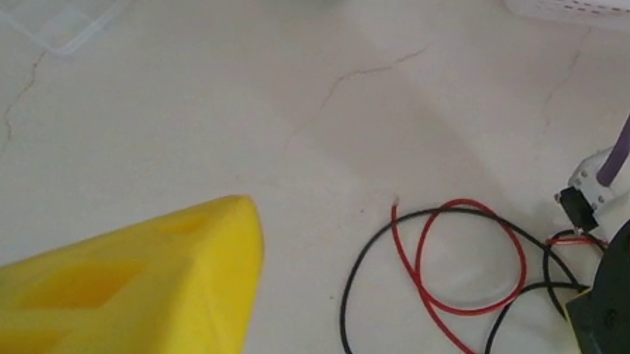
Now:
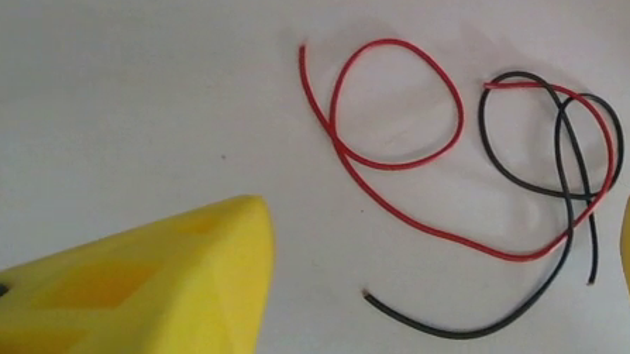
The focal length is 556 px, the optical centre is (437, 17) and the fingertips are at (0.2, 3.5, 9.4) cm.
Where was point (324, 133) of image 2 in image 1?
[411, 281]
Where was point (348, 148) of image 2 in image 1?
[430, 295]
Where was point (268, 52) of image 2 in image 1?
[368, 210]
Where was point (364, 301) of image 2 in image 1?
out of view
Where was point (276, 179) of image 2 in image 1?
[372, 320]
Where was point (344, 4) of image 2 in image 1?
[427, 169]
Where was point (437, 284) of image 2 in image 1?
out of view
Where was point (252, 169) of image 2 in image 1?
[354, 310]
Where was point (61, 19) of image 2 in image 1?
[216, 181]
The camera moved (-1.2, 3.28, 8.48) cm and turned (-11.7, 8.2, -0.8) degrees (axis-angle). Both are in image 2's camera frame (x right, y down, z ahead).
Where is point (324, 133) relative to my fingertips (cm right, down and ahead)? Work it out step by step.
In image 1: (411, 281)
Lens distortion: small, but there's too little parallax to triangulate reliably
Estimated depth ~ 28.7 cm
Right of the camera = (x - centre x) * depth / focal length = (324 - 437) * 28.7 / 556 = -5.8 cm
Down from the camera = (y - centre y) * depth / focal length = (133 - 17) * 28.7 / 556 = 6.0 cm
From the fingertips = (right, down, depth) - fingertips = (-5.8, 6.0, 28.7) - (0.2, 3.5, 9.4) = (-6.0, 2.5, 19.3) cm
Between the fingers? no
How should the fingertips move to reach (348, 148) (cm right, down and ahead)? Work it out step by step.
In image 1: (430, 295)
Lens distortion: small, but there's too little parallax to triangulate reliably
Estimated depth ~ 28.7 cm
Right of the camera = (x - centre x) * depth / focal length = (348 - 437) * 28.7 / 556 = -4.6 cm
Down from the camera = (y - centre y) * depth / focal length = (148 - 17) * 28.7 / 556 = 6.8 cm
From the fingertips = (right, down, depth) - fingertips = (-4.6, 6.8, 28.7) - (0.2, 3.5, 9.4) = (-4.8, 3.3, 19.3) cm
Between the fingers? no
